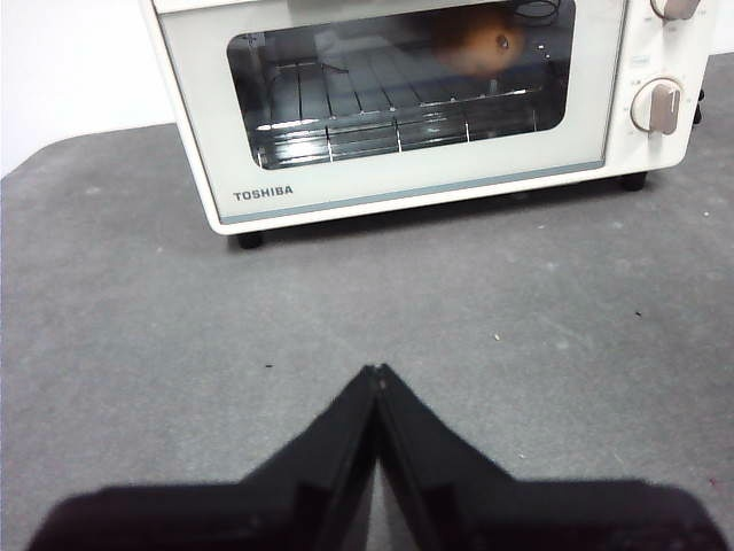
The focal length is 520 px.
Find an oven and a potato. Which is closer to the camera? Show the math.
Oven: pixel (413, 195), depth ≈ 38.1 cm
Potato: pixel (481, 39), depth ≈ 33.9 cm
Comparison: 33.9 < 38.1
Closer to the camera: potato
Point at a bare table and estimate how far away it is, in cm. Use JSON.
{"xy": [173, 346], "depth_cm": 32.5}
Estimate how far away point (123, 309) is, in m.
0.36
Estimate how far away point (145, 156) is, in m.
0.62
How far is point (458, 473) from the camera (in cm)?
8.0
